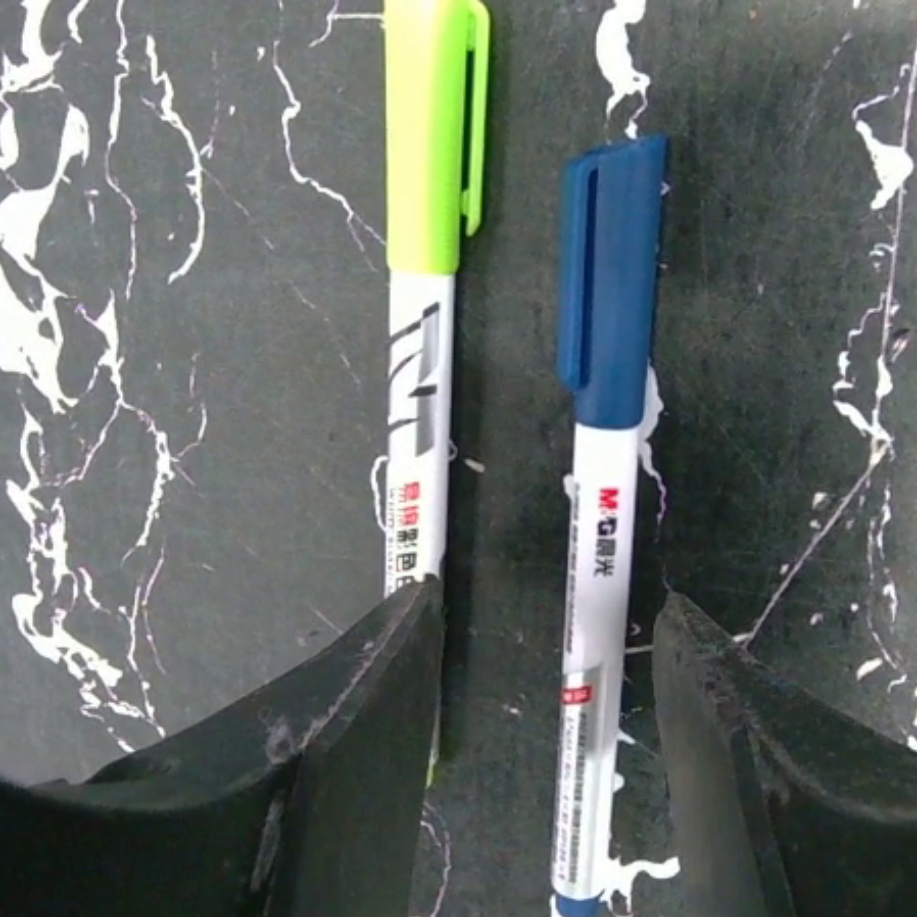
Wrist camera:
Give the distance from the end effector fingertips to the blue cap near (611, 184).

The fingertips are 6.9 cm from the blue cap near (611, 184).

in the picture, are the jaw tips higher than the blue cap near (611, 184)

No.

